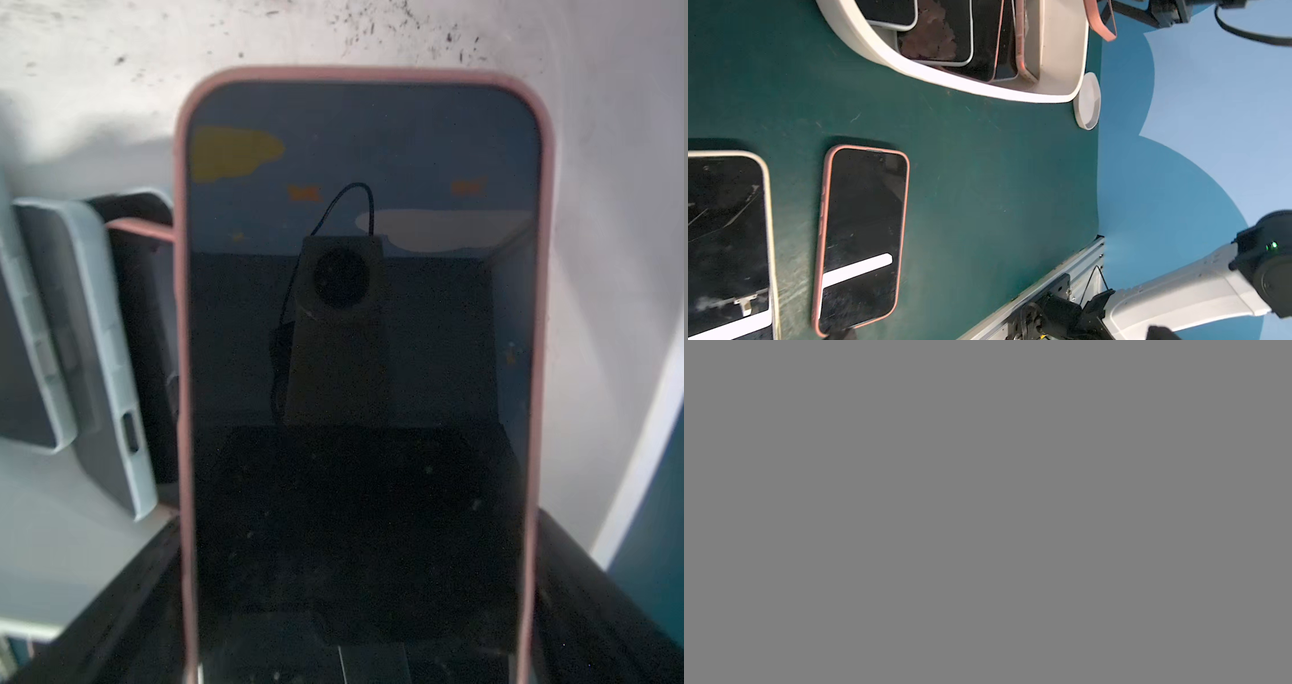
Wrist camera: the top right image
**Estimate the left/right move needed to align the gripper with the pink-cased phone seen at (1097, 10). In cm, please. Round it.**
Right 9 centimetres

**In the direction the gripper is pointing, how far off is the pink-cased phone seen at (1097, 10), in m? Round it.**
0.25 metres

